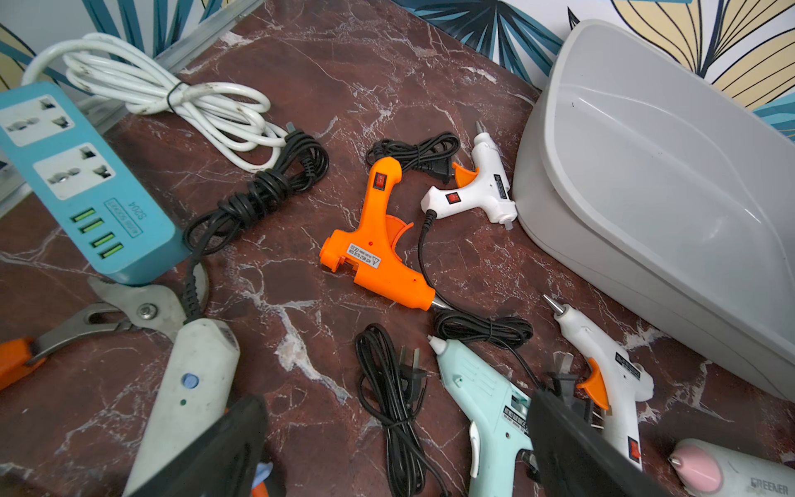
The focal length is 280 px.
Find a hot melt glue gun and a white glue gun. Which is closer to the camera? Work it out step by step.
Hot melt glue gun: pixel (492, 402), depth ≈ 21.6 cm
White glue gun: pixel (484, 187), depth ≈ 29.4 cm
Depths: 21.6 < 29.4
Closer: hot melt glue gun
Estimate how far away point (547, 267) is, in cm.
30.9
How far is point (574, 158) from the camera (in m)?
0.38
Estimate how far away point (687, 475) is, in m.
0.24
